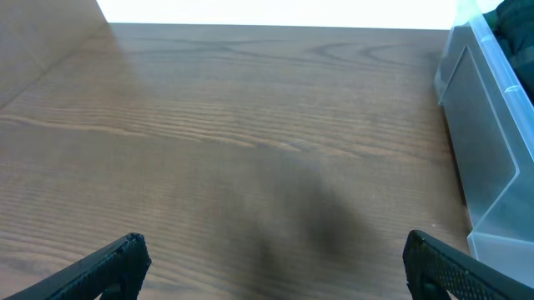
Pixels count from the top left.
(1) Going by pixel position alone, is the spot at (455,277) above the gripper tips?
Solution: no
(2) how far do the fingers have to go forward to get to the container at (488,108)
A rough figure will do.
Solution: around 7 inches
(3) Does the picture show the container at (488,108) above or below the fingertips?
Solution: above
